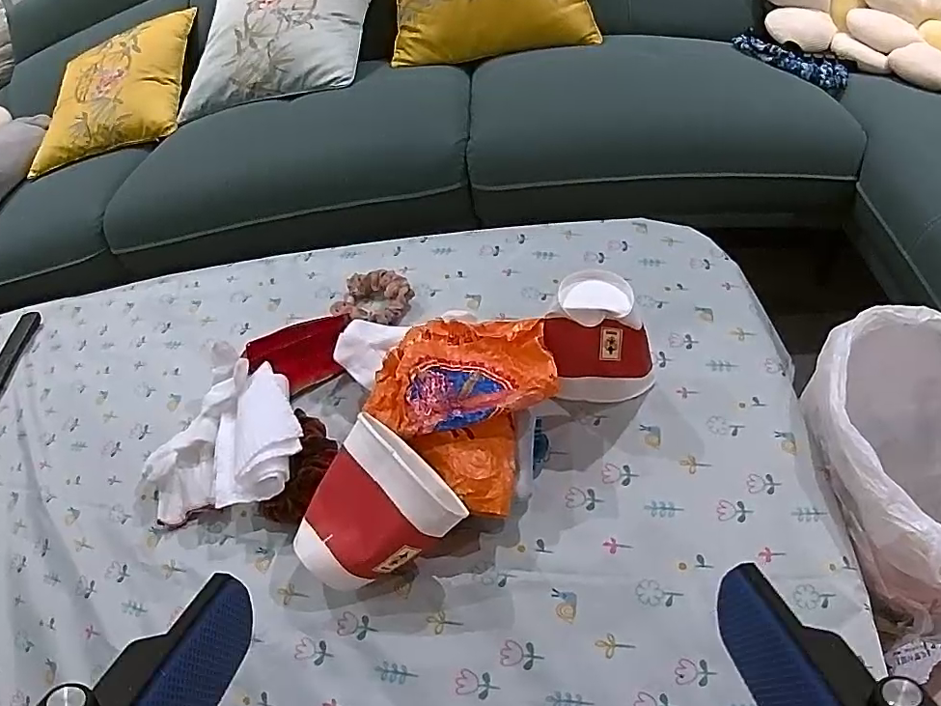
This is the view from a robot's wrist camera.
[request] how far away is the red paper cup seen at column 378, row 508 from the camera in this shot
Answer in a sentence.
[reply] Measured from the camera, the red paper cup seen at column 378, row 508 is 314 millimetres away.
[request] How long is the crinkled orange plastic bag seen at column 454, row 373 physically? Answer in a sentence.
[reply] The object referred to as the crinkled orange plastic bag seen at column 454, row 373 is roughly 121 millimetres long.
